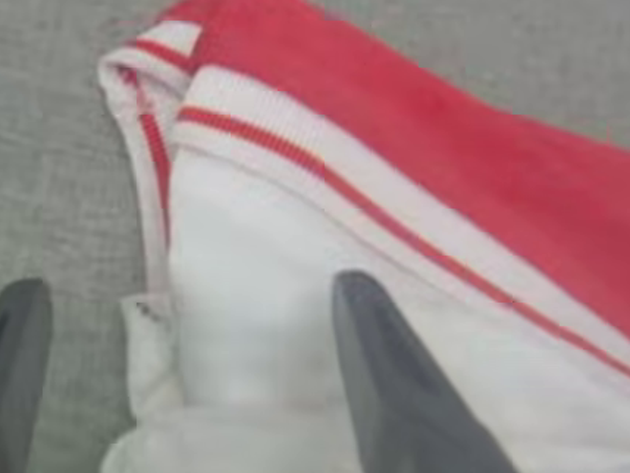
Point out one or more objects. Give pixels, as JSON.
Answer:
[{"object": "bunched white sleeve", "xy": [247, 431]}]

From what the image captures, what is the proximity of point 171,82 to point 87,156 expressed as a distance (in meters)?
0.023

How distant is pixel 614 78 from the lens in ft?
0.686

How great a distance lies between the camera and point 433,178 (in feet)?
0.521

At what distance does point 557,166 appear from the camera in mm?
181

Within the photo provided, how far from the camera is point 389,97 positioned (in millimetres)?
166

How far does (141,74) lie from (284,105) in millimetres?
31

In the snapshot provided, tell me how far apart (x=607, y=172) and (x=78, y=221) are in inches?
5.09

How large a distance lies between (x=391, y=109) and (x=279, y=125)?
0.033 m

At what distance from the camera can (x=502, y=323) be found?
14.5 cm

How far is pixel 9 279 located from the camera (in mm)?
128

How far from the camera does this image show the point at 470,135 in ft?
0.571

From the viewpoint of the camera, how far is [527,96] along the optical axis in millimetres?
194

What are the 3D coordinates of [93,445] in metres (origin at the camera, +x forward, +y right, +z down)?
(0.124, -0.039, 0.037)

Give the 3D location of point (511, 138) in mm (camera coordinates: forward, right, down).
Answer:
(180, 47, -24)
